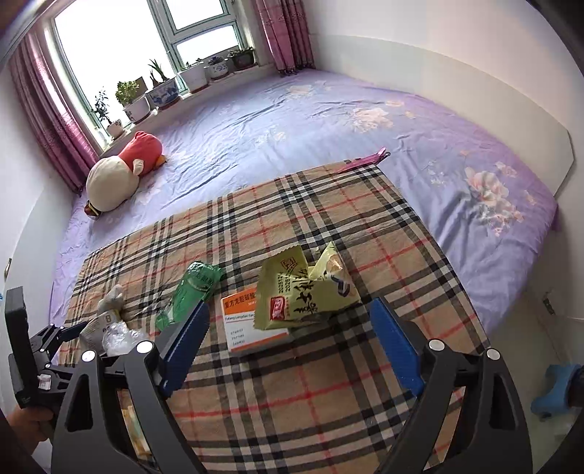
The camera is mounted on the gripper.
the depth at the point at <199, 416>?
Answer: 131 mm
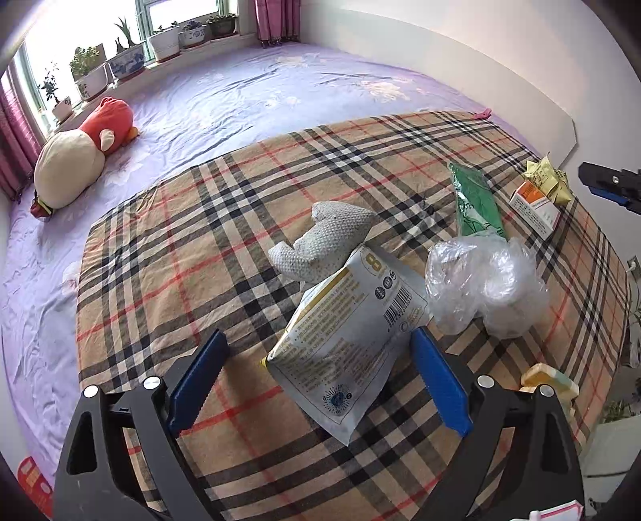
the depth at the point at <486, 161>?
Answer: 209 mm
